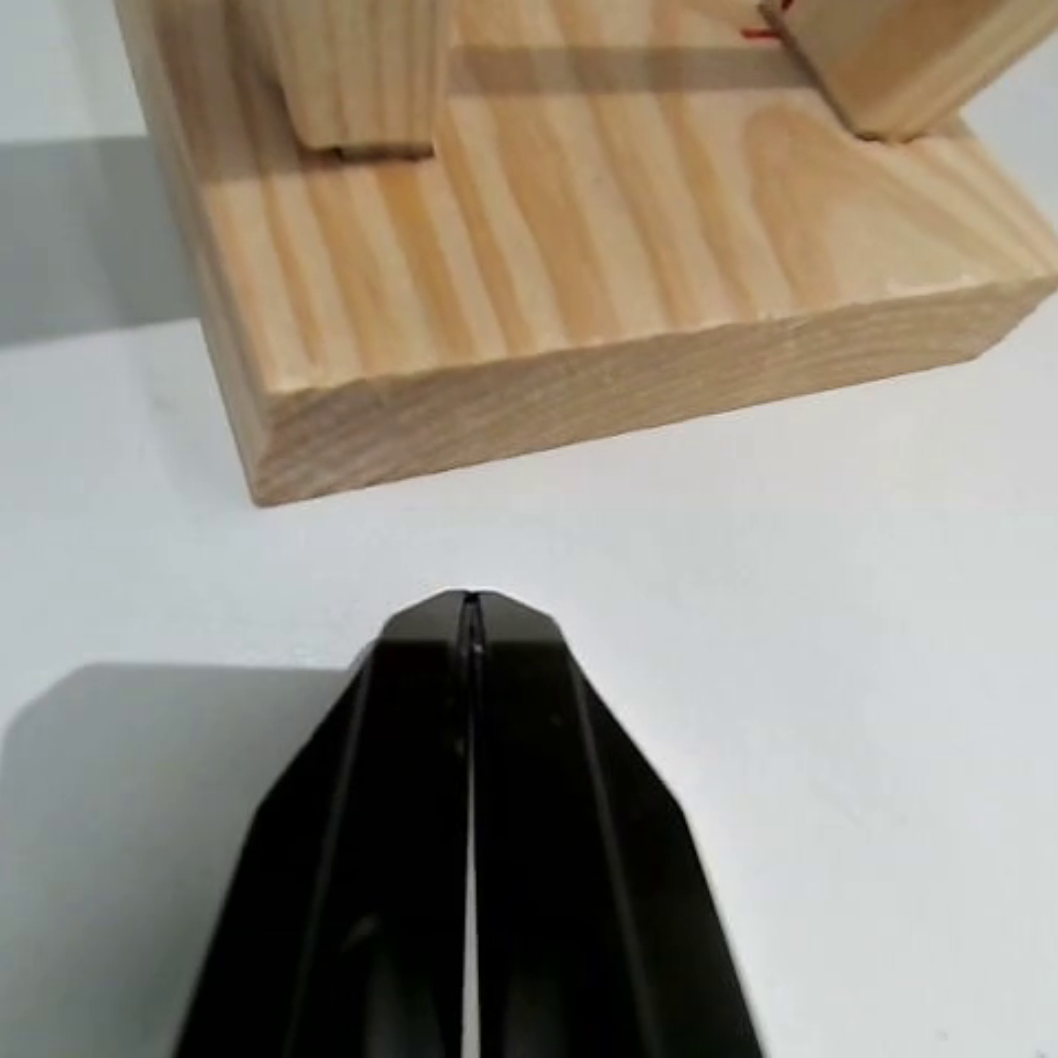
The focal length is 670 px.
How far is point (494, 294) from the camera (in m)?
0.100
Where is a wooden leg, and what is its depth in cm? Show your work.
Pixel: (355, 65)
Edges: (274, 77), (446, 77)
Size in pixels = 446 − 274 = 172 px
Actual size ≈ 2.3 cm
Distance = focal length × actual size / size in pixels = 670 × 2.3 / 172 = 9.0 cm
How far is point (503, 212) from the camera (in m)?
0.106
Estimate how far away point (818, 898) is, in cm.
10.7
